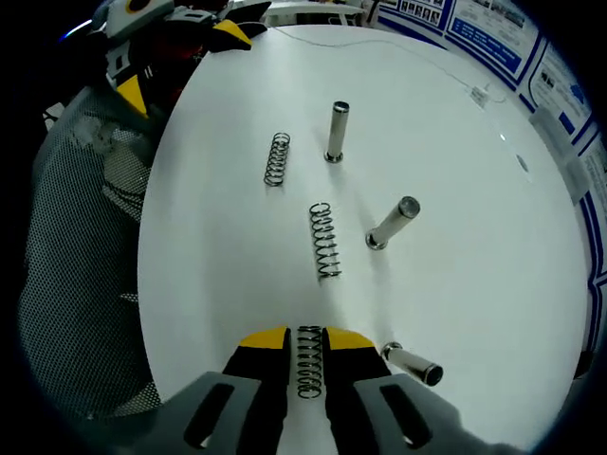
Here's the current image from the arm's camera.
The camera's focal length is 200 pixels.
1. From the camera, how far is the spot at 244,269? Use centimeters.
13.7
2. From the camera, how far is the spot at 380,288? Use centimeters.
13.1
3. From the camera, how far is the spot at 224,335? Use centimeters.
12.1
